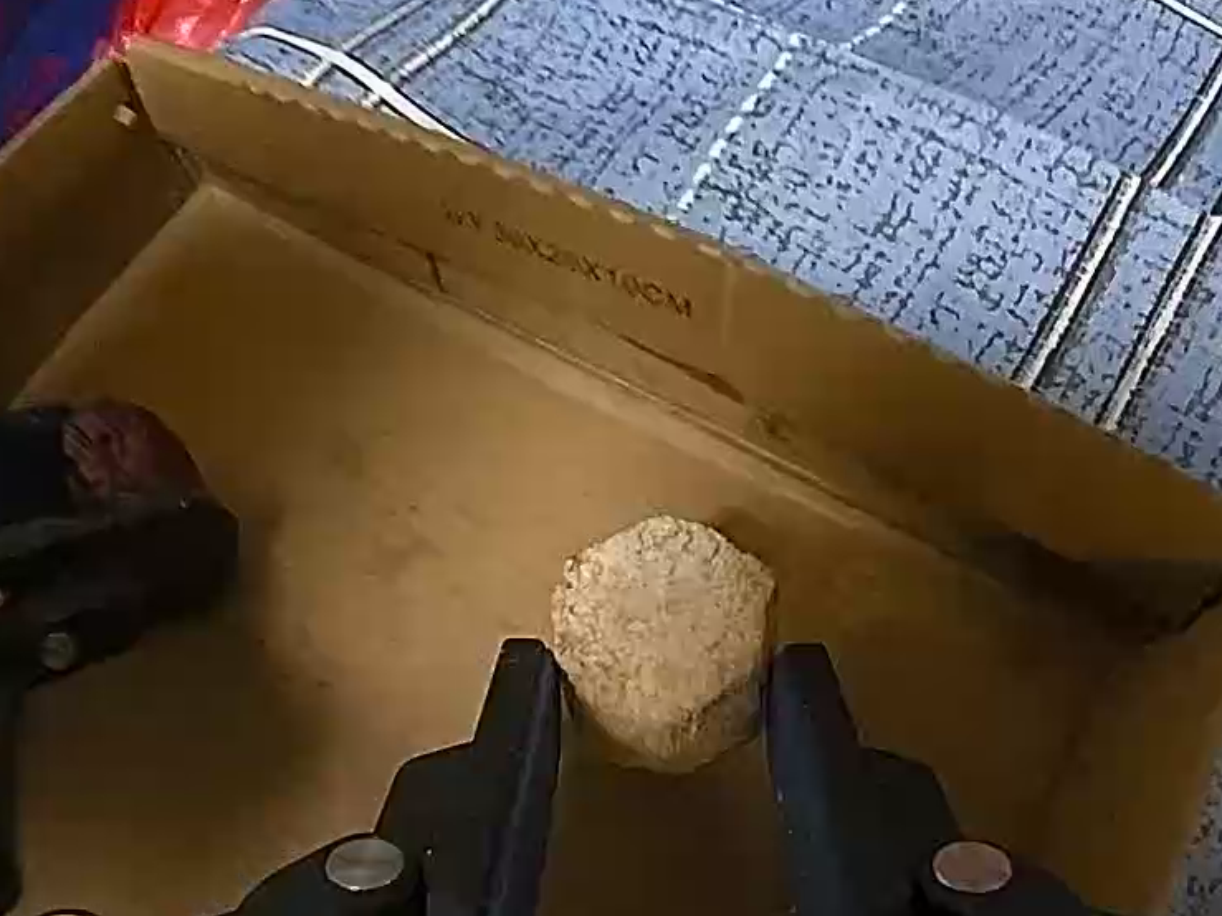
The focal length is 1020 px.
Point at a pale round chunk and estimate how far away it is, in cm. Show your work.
Location: (653, 612)
Edge pixels: (646, 767), (670, 516)
Apparent size = √((670 - 646)² + (767 - 516)²) = 252 px
Physical size ≈ 3.1 cm
Depth = focal length · physical size / apparent size = 1020 · 3.1 / 252 = 12.5 cm
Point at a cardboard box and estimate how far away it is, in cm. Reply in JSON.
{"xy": [434, 366], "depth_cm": 16.5}
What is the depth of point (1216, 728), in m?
0.095
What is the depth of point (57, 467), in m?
0.141
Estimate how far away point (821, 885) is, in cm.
7.9
